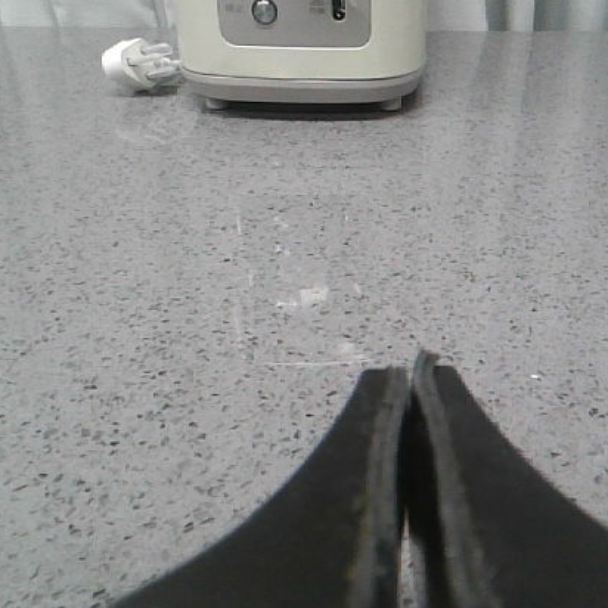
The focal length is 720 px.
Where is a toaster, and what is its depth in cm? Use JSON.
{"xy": [295, 14], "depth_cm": 39.3}
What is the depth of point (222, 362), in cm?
22.8
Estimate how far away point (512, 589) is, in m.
0.061
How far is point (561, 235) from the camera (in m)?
0.306
